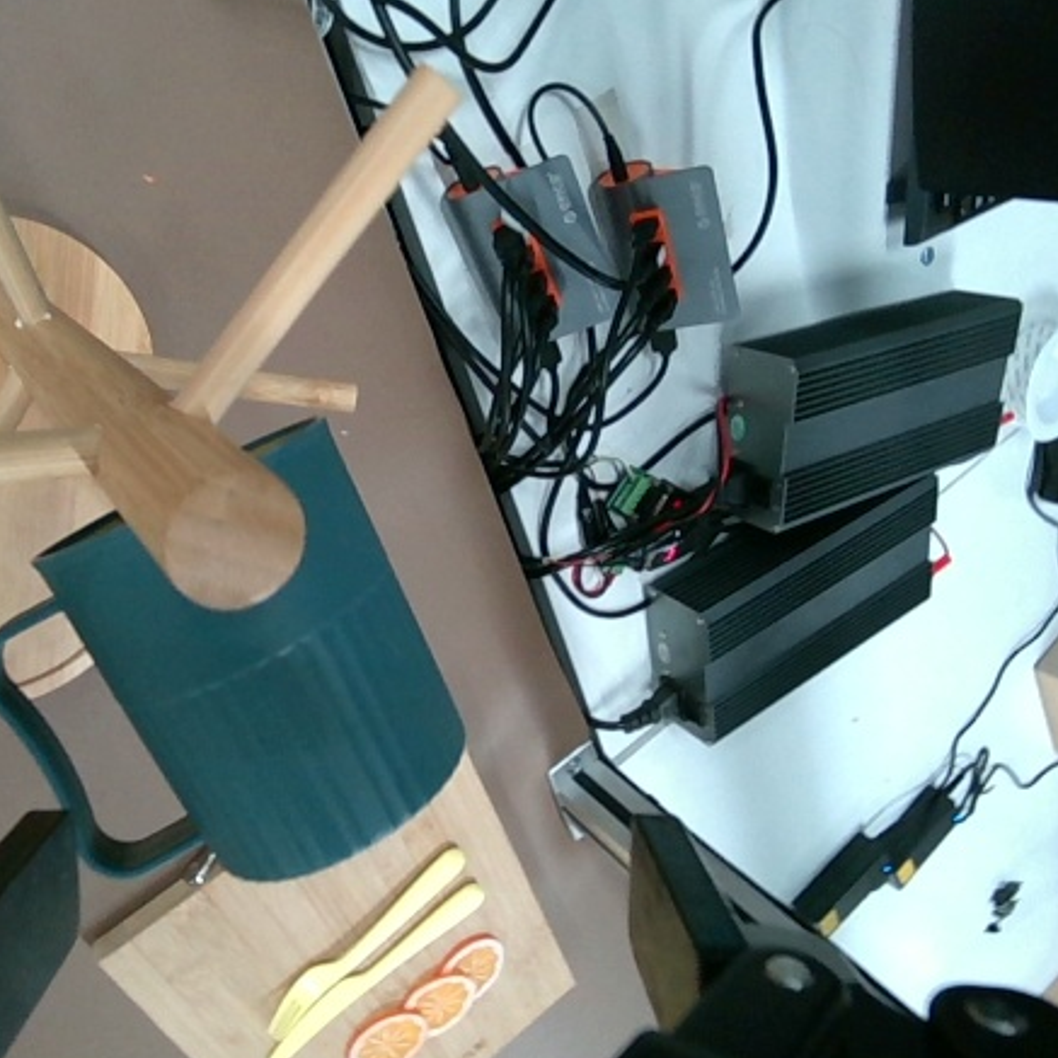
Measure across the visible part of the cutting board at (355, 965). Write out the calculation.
Physical size ≈ 25.2 cm
Endpoints: (179, 1043), (529, 889)
Size in pixels = √((529 - 179)² + (1043 - 889)²) = 382 px
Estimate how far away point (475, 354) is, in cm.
51.2
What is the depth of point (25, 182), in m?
0.375
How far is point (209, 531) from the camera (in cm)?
14.9
